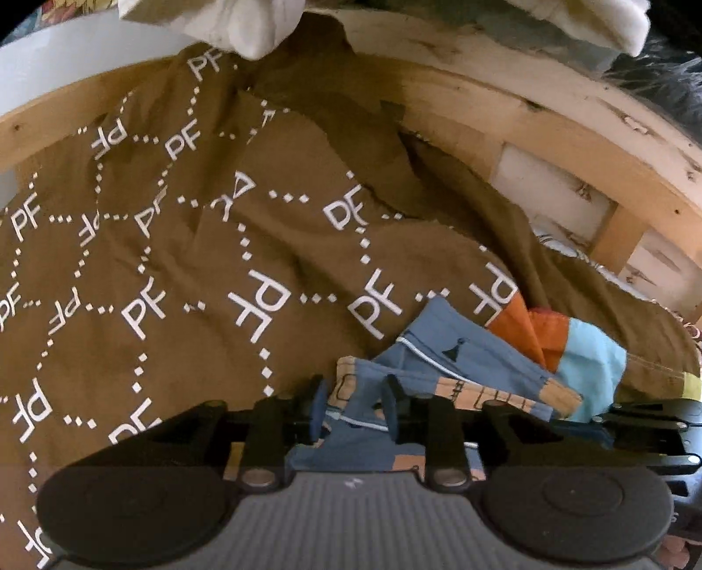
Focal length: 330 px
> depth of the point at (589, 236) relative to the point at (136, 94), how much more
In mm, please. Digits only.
120
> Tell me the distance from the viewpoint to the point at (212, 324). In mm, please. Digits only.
155
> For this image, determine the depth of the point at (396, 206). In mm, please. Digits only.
217
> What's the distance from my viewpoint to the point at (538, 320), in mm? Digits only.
182
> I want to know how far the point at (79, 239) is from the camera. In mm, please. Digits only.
174
